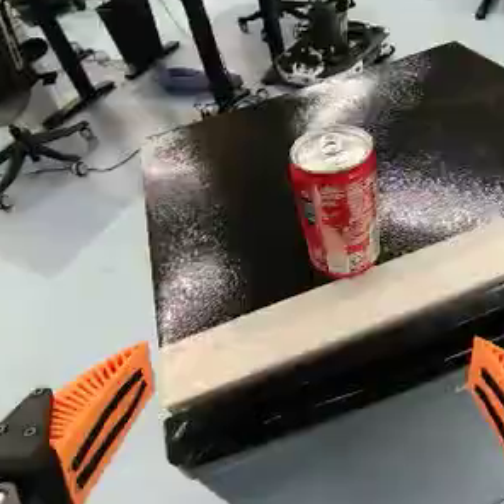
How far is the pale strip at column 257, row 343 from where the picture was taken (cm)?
The estimated depth of the pale strip at column 257, row 343 from the camera is 28.8 centimetres.

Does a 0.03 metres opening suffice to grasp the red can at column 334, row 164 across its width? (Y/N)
N.

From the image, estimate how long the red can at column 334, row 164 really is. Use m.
The object referred to as the red can at column 334, row 164 is roughly 0.108 metres long.

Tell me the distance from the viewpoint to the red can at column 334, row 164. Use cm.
The red can at column 334, row 164 has a depth from the camera of 25.2 centimetres.

